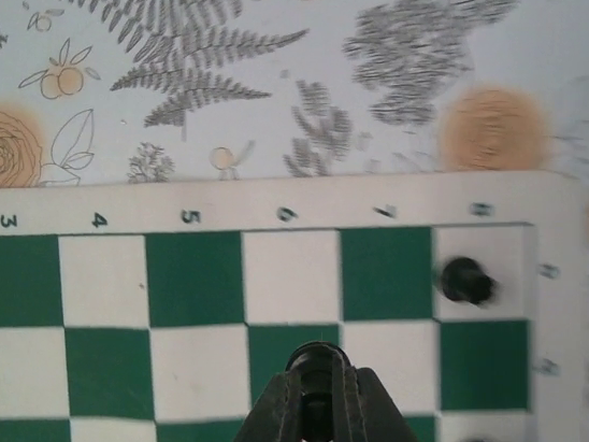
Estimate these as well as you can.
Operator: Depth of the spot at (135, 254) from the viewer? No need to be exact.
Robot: ~18 cm.
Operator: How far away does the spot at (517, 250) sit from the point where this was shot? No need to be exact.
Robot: ~17 cm.
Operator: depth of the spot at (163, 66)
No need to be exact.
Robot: ~18 cm.
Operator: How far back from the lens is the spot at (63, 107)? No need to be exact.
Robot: ~19 cm.
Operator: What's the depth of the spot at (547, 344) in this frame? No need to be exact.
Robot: ~17 cm.
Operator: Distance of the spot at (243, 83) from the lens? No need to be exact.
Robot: ~18 cm.
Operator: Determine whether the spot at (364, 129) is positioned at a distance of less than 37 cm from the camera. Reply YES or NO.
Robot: YES.
